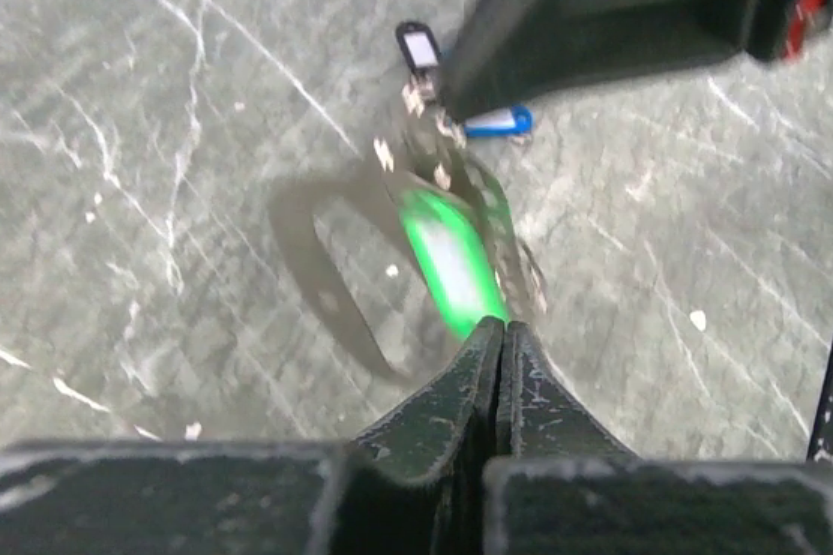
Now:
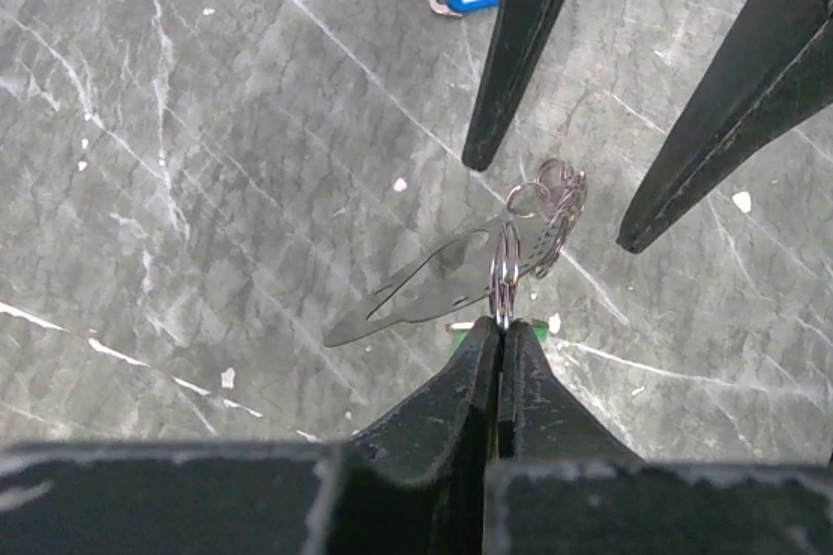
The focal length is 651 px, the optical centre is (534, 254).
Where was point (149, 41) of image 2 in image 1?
[180, 122]
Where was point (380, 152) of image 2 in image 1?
[377, 240]
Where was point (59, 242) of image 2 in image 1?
[48, 283]
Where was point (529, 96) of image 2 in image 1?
[516, 210]
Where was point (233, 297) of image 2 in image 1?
[214, 354]
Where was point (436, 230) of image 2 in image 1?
[420, 314]
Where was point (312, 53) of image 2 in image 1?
[327, 151]
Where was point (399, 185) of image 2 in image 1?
[391, 270]
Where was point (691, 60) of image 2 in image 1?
[656, 199]
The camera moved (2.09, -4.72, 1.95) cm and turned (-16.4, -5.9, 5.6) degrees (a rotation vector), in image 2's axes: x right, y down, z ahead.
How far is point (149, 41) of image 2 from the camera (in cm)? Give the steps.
Match in image 1: (180, 122)
Lens distortion: small
Without the rotation = (180, 122) rotated by (16.4, 5.9, -5.6) degrees = (213, -41)
Parallax in y = -41 - 41 = -82 px
Pixels from centre = -41 - 254 = -295 px
Depth = (focal length * move down - pixels from centre * move ahead) / parallax = (651 * (-4.72) - (-295) * 1.95) / (-82) = (-3072.72 - (-575.25)) / (-82) = -2497.47 / (-82) = 30.5 cm
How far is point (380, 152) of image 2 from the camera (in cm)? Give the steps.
Match in image 1: (377, 240)
Lens distortion: small
Without the rotation = (377, 240) rotated by (16.4, 5.9, -5.6) degrees = (431, 62)
Parallax in y = 62 - 152 = -90 px
Pixels from centre = 62 - 254 = -192 px
Depth = (focal length * move down - pixels from centre * move ahead) / parallax = (651 * (-4.72) - (-192) * 1.95) / (-90) = (-3072.72 - (-374.4)) / (-90) = -2698.32 / (-90) = 30.0 cm
